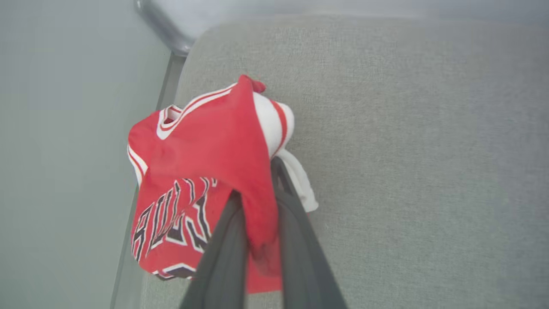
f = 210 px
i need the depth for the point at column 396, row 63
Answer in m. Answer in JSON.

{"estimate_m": 0.252}

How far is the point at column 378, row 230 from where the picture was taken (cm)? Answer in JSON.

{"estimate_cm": 21.4}

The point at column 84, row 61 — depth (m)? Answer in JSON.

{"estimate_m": 0.379}

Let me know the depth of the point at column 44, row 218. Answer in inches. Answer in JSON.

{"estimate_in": 13.8}

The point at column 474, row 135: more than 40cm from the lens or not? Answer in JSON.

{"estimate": false}

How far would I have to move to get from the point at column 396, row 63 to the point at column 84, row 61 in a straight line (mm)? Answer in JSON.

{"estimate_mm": 526}

